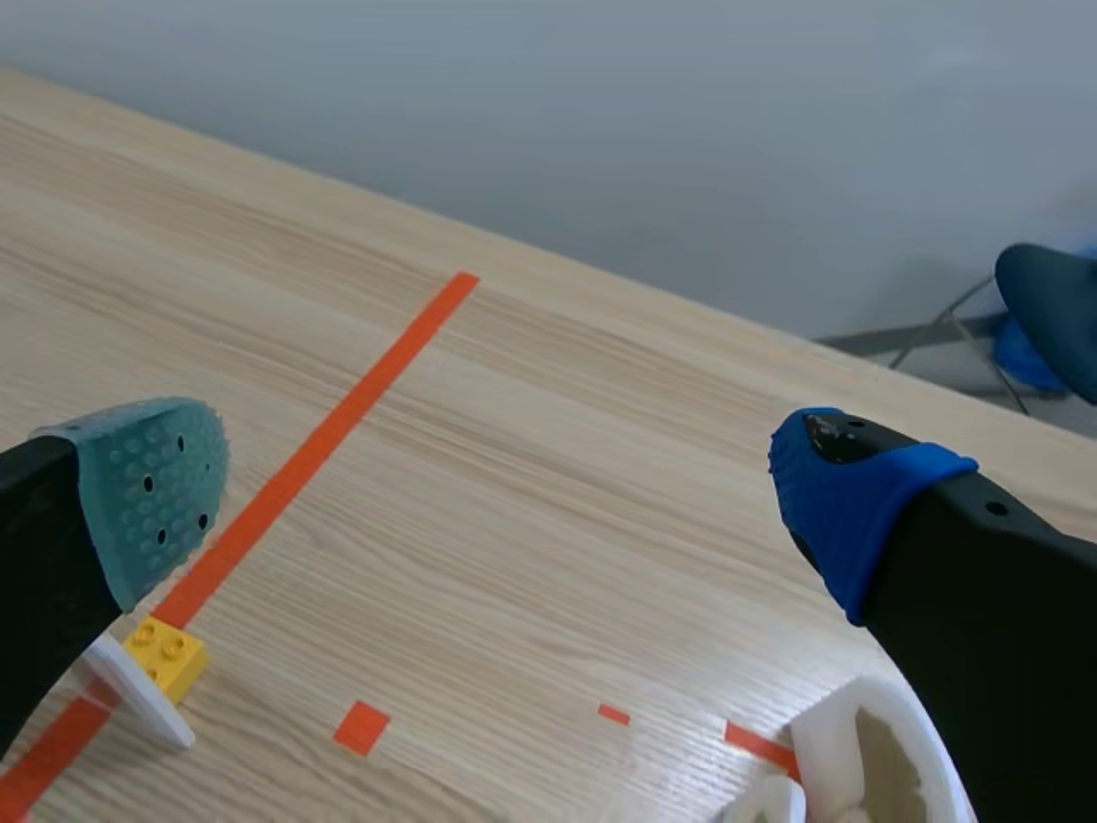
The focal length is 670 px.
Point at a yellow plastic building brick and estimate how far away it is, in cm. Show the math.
Position in the image: (173, 659)
Edges: (139, 624), (194, 679)
Apparent size = sqrt((194 - 139)^2 + (679 - 624)^2) = 78 px
Physical size: about 3.6 cm
Depth = focal length * physical size / apparent size = 670 * 3.6 / 78 = 30.9 cm
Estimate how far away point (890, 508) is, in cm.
8.3
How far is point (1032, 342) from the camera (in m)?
1.128
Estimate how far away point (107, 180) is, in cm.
56.0
